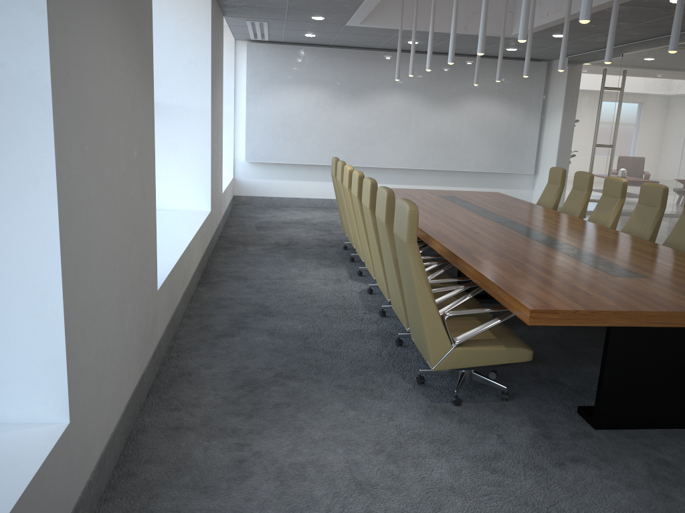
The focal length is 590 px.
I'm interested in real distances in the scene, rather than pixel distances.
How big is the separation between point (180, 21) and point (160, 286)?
15.2 feet

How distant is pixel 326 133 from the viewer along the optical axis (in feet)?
42.6

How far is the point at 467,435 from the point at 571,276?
1434mm

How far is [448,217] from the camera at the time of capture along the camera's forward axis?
22.6 feet

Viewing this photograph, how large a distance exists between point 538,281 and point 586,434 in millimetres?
1048

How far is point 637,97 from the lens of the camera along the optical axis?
10.1 metres

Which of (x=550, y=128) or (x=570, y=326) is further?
(x=550, y=128)

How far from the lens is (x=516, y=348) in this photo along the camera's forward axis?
4.10m

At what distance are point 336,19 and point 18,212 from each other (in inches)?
318

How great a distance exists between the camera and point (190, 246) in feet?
20.7

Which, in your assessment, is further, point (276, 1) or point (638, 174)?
point (638, 174)

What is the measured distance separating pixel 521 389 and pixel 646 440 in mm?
917

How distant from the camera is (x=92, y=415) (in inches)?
112

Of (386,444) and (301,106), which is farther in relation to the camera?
(301,106)

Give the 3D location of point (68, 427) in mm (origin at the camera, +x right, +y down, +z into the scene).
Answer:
(-1158, 722, 2508)

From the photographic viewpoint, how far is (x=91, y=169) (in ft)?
8.99

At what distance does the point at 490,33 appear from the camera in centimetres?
998

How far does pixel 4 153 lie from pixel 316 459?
2.26 m

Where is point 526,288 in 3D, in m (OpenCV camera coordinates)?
(1.22, 0.21, 3.93)

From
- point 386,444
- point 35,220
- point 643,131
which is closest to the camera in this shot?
point 35,220

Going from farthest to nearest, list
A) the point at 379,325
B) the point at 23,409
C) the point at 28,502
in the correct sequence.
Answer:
1. the point at 379,325
2. the point at 23,409
3. the point at 28,502

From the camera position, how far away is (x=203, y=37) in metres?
7.81

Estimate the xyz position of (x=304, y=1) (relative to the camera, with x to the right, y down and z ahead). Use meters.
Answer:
(-0.52, -3.50, 8.14)
